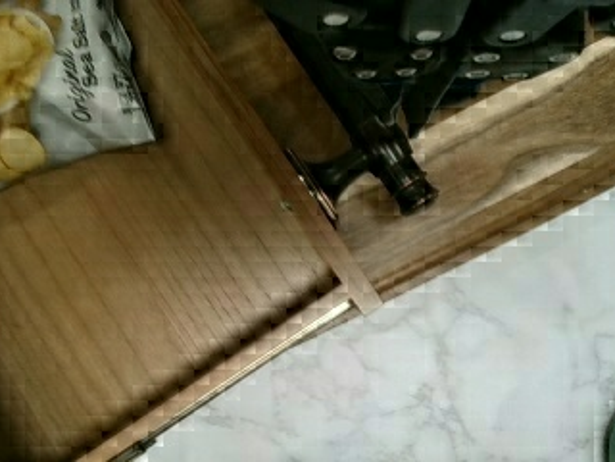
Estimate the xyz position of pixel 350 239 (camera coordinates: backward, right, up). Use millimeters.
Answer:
(-393, 29, -6)

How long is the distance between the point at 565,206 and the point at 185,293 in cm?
25.2

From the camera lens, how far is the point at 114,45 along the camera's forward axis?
0.357m

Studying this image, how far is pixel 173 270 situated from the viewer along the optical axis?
0.379m

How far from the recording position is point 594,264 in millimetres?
403

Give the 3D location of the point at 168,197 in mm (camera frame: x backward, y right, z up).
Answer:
(-383, -91, 22)

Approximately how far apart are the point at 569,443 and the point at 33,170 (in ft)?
1.275

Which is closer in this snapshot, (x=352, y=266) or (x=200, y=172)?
(x=352, y=266)

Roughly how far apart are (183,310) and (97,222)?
8.1 cm

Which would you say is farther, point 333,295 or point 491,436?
point 491,436

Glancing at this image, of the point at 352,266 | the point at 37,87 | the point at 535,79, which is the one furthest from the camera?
the point at 535,79

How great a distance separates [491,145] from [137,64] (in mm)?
238

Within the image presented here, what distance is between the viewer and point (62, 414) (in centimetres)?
37.6

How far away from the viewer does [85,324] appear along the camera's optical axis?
378 mm

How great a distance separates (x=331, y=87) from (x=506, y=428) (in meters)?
0.250

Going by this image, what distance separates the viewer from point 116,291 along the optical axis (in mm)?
379

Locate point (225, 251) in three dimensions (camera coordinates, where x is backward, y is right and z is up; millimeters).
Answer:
(-380, -53, -13)

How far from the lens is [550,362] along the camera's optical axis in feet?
1.315

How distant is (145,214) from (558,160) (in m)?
0.271

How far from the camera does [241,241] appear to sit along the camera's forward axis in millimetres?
381

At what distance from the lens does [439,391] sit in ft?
1.315

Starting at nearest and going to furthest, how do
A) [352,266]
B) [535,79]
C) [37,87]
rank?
[352,266], [37,87], [535,79]

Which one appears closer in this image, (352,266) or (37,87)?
(352,266)
